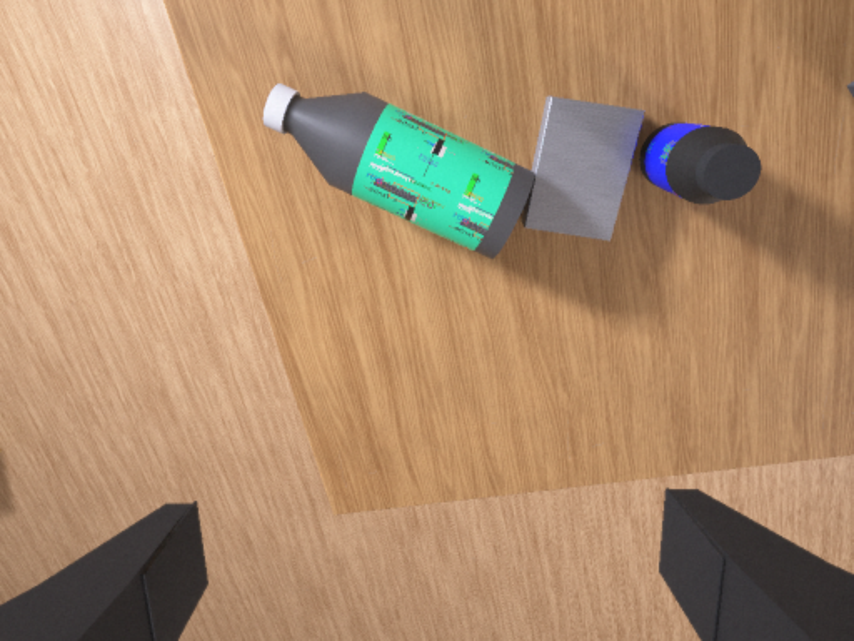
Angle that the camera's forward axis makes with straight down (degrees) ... 22°
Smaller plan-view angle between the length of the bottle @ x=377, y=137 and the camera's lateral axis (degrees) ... 24°
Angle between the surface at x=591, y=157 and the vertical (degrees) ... 90°
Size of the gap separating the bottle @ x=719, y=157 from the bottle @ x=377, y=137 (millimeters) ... 79 mm
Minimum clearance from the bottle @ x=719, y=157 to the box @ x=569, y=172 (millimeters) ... 11 mm
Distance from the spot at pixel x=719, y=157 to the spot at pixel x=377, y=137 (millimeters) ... 199 mm
